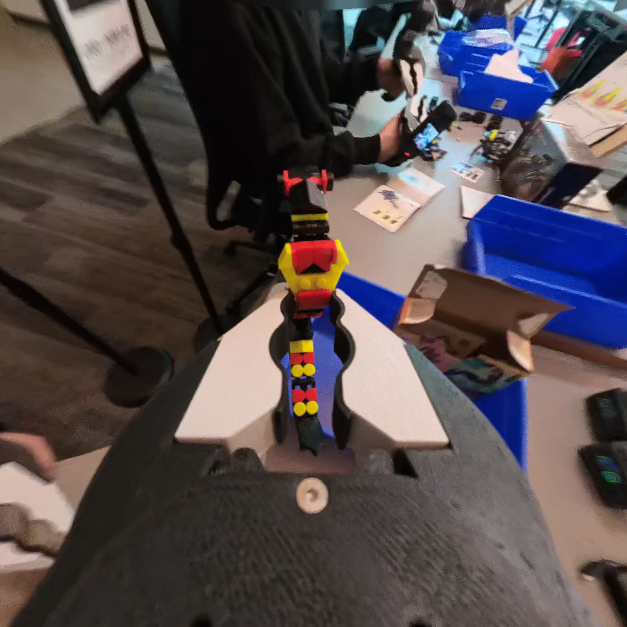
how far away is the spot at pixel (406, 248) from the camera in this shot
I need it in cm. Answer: 54 centimeters
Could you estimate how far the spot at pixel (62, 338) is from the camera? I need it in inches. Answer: 43 inches
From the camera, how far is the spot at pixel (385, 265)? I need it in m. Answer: 0.51 meters
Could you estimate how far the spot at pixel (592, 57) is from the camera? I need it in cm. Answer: 292 centimeters
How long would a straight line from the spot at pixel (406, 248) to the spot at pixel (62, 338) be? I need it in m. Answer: 1.39 meters
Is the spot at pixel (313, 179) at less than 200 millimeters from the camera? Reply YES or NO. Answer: YES
